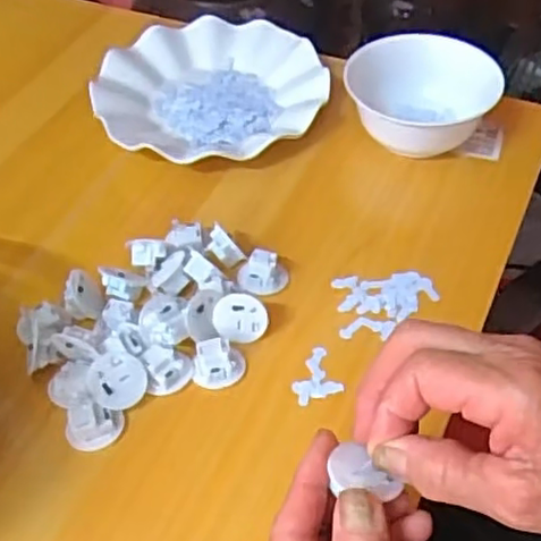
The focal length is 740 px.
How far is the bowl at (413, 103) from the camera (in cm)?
57.1
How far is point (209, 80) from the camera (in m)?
0.590
